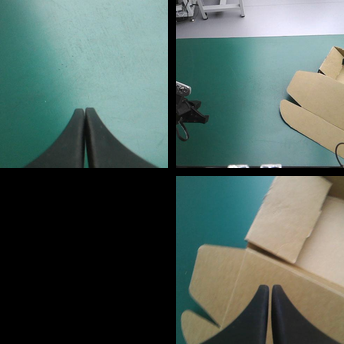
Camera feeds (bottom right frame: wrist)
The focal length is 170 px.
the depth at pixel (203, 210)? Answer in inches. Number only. 18
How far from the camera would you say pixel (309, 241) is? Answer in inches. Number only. 15
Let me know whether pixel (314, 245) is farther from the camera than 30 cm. yes
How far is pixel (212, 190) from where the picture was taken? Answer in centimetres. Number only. 47
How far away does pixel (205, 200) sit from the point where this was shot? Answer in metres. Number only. 0.47
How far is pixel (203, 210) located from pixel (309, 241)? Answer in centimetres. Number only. 29
